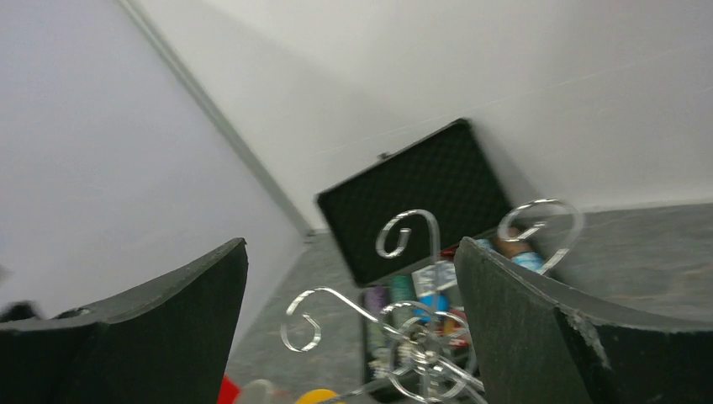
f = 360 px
What is the distance between the spot at pixel (525, 385) and the spot at pixel (253, 246), measured point to point, in millimetres? A rough figure will do.
Answer: 1009
Estimate the distance that separates the spot at pixel (176, 106) and the spot at pixel (103, 114). (Unit: millimetres) A rough figure will do.
Answer: 166
Which sits closer to the camera, the spot at pixel (103, 114) or the spot at pixel (506, 298), in this frame?
Answer: spot at pixel (506, 298)
Depth check: which is nearer the camera, the spot at pixel (253, 246) or the spot at pixel (404, 88)?
Answer: spot at pixel (404, 88)
Does the spot at pixel (488, 281) lie farther from the camera than the spot at pixel (525, 385)? Reply YES or NO.
Answer: YES
What depth would a depth sensor at the camera report for the spot at pixel (176, 106), in millimetres? A rough figure will do.
Answer: 913
